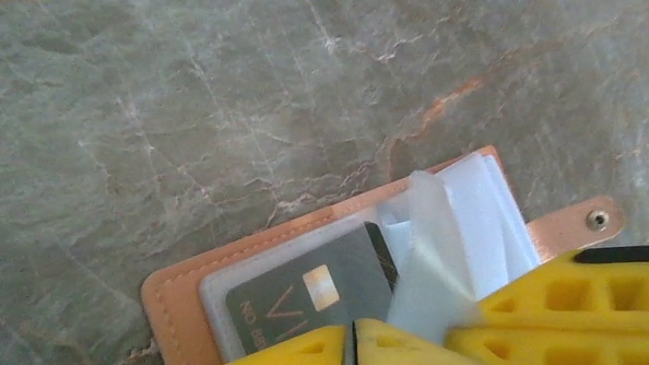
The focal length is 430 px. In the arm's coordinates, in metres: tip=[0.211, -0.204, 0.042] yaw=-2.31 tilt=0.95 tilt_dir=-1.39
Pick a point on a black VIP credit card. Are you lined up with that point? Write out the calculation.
Black VIP credit card: pixel (341, 282)
Where the gripper would land if lowered vertically: (279, 334)
Offset right in the image ≈ 0.019 m
Offset up in the image ≈ 0.015 m
Image right, in the arm's axes = (cos(yaw), sin(yaw)) = (cos(-2.31), sin(-2.31)) = (-0.674, -0.739)
Image up, in the arm's axes = (-sin(yaw), cos(yaw)) = (0.739, -0.674)
Move = offset right × image right + offset up × image up = 0.019 × (-0.674, -0.739) + 0.015 × (0.739, -0.674) = (-0.002, -0.024) m
Target = tip + move = (0.211, -0.204) + (-0.002, -0.024) = (0.209, -0.228) m
Length of the move = √((-0.002)² + (-0.024)²) = 0.024 m
Lined up (within 0.02 m)? 0.024 ≥ 0.02, so no
